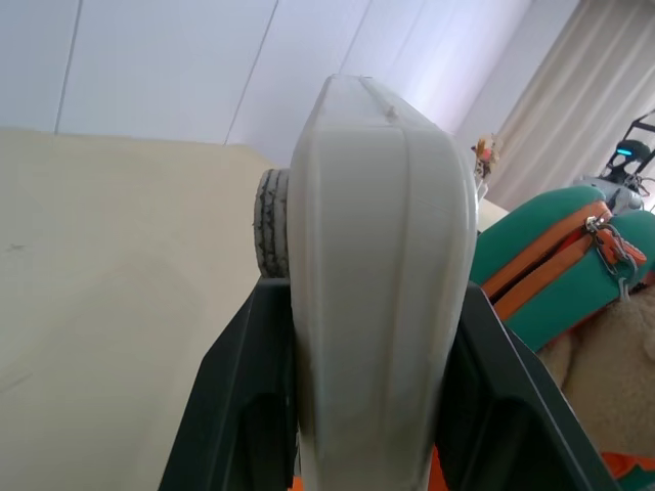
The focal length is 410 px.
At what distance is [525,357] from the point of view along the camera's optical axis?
0.202 ft

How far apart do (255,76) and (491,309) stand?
2.774 ft

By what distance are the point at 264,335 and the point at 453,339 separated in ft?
0.10

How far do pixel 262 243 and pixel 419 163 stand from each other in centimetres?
3.7

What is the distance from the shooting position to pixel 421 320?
0.06 m

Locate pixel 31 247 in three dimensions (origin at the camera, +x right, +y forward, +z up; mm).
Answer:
(-269, 362, 0)

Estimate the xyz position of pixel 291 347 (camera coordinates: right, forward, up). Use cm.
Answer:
(-0.6, 6.4, -1.6)

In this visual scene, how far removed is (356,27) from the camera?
95.0 cm

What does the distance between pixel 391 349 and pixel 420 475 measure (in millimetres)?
30

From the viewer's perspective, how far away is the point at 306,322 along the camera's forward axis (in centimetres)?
6.1

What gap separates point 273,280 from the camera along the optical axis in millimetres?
77

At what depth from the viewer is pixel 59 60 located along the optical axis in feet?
1.76

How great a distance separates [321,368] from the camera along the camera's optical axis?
0.06 metres

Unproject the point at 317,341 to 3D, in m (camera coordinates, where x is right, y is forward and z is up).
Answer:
(-0.002, 0.061, -0.014)

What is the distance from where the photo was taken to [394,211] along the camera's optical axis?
0.06 metres

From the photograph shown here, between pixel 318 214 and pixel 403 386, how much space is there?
31 mm

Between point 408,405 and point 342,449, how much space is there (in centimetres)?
1.4

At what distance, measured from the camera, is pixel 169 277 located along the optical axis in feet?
1.36
